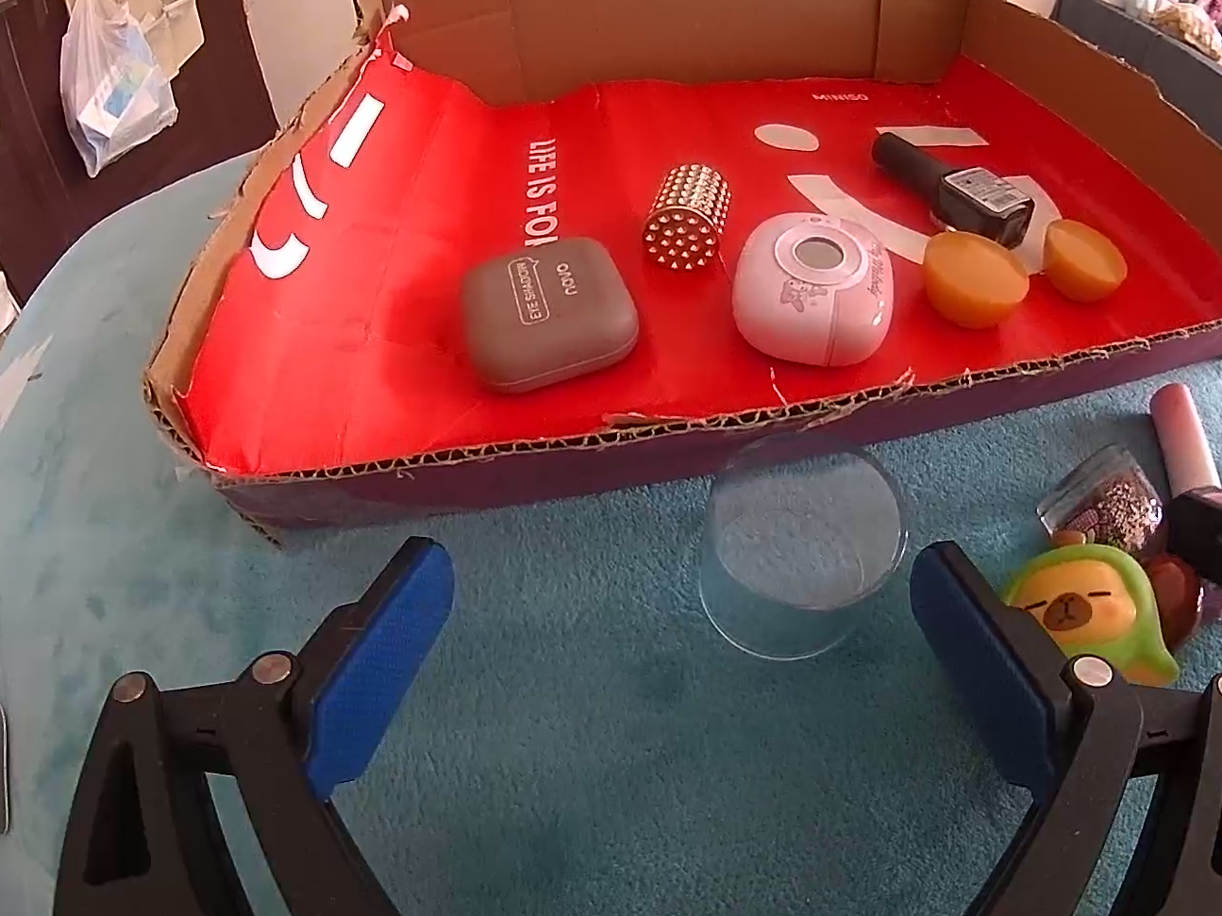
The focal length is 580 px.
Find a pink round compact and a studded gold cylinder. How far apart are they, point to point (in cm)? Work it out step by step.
Pink round compact: pixel (811, 300), depth ~ 14.7 cm
Studded gold cylinder: pixel (686, 215), depth ~ 17.3 cm
Offset in the image plane ~ 4.4 cm
Depth offset = 17.3 - 14.7 = 2.6 cm
Straight-line distance = sqrt(offset in the image plane**2 + depth offset**2) = sqrt(4.4**2 + 2.6**2) = 5.1 cm
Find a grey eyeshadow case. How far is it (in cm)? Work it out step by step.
Pixel: (547, 324)
Edges: (465, 339), (628, 289)
Apparent span = sqrt((628 - 465)**2 + (339 - 289)**2) = 170 px
True span ~ 4.7 cm
Depth = focal length * true span / apparent span = 580 * 4.7 / 170 = 16.0 cm
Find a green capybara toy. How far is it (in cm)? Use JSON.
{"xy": [1095, 616], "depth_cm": 8.4}
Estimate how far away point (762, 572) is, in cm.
9.6
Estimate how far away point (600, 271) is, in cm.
16.5
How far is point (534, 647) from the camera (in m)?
0.12
